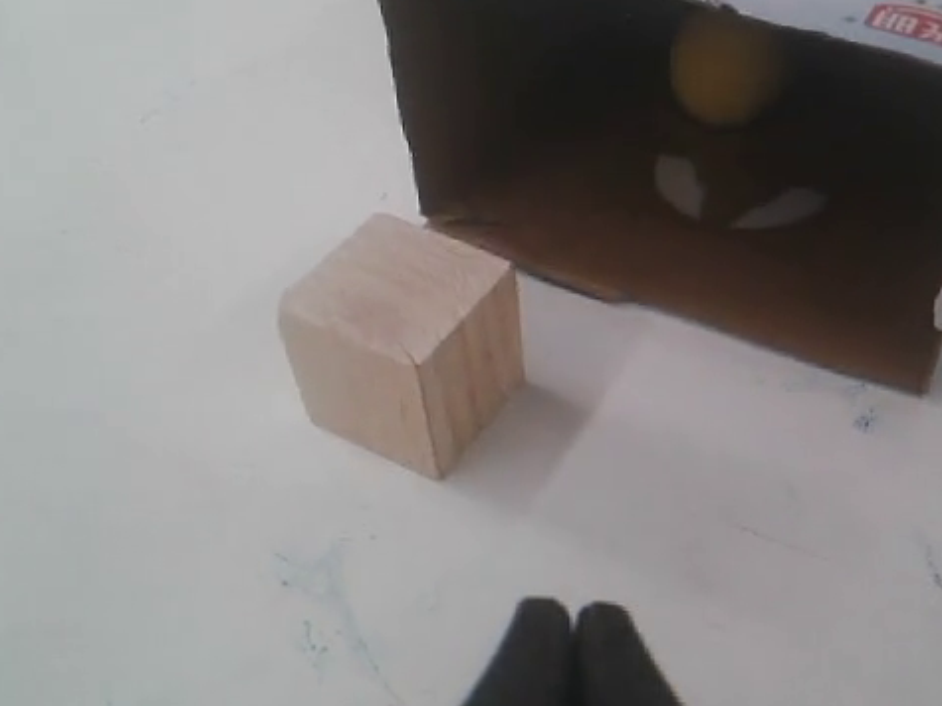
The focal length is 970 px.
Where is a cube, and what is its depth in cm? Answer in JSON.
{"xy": [401, 330], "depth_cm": 32.5}
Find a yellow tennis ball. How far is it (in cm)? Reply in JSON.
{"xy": [726, 56], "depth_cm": 47.8}
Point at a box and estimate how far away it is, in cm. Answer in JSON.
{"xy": [546, 121], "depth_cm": 50.4}
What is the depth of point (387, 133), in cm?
51.7
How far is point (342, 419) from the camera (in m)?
0.365
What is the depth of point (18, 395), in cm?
39.2
